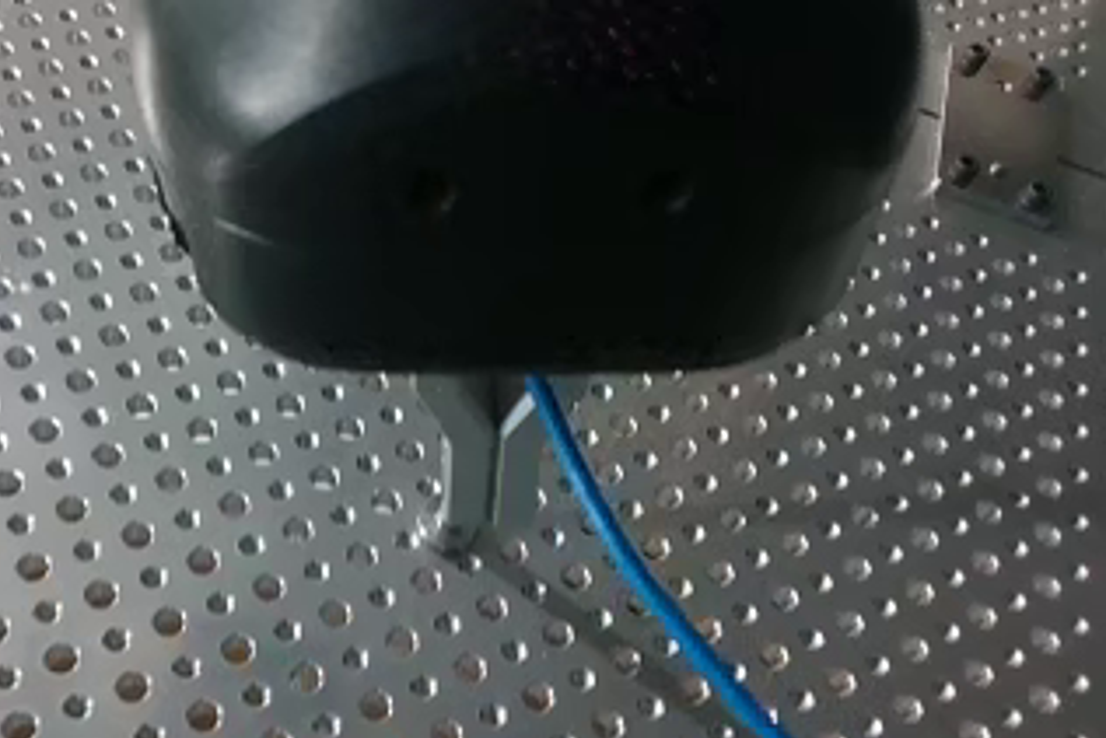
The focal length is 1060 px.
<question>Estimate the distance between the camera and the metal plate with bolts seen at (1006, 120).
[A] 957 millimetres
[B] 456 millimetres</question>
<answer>B</answer>
